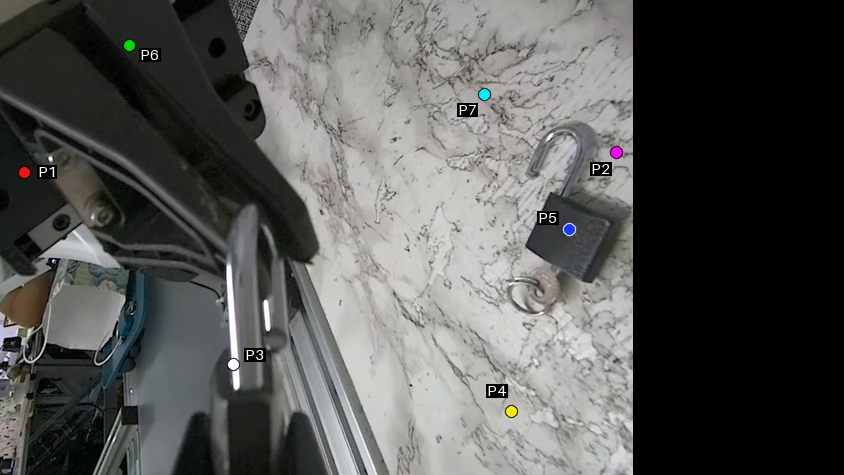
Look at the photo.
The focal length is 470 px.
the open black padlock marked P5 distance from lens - 9.0 inches
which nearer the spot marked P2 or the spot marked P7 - The spot marked P2
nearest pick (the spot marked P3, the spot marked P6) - The spot marked P3
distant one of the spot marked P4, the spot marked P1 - The spot marked P4
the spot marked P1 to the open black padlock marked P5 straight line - 8.8 inches
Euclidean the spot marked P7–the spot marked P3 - 10.1 inches
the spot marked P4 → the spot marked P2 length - 5.0 inches
